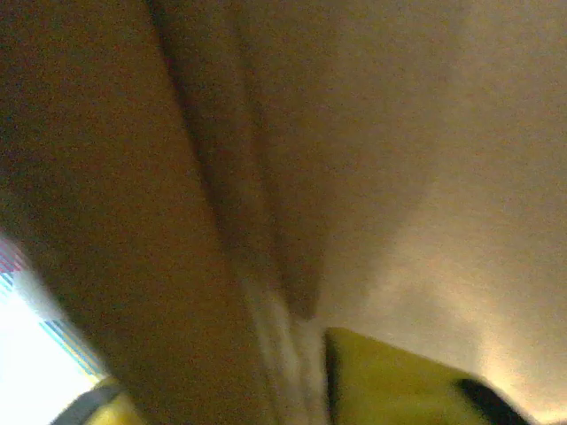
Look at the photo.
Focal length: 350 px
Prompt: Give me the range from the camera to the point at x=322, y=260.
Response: around 103mm

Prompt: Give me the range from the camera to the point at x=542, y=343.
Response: around 114mm

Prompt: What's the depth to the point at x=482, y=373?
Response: around 120mm

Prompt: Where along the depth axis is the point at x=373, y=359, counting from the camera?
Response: around 72mm

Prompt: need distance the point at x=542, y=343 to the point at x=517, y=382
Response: around 19mm

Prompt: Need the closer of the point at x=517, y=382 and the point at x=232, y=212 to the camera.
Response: the point at x=232, y=212

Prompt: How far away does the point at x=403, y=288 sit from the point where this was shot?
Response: around 108mm

